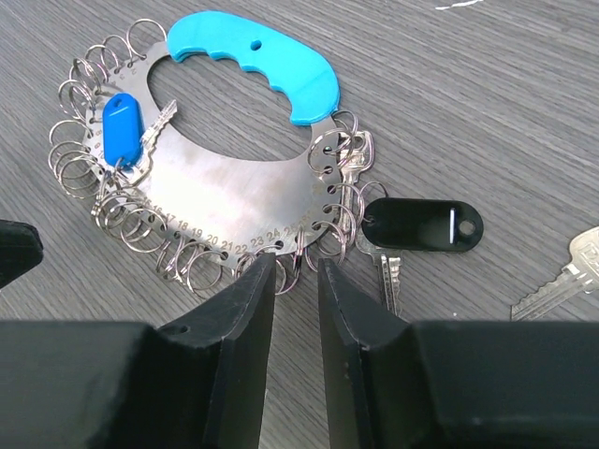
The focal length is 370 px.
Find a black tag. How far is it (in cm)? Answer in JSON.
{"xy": [398, 224], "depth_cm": 15.3}
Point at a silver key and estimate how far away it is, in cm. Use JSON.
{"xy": [578, 276], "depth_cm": 13.4}
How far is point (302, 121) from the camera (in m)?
0.17
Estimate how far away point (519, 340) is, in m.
0.03
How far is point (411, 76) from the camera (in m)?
0.17
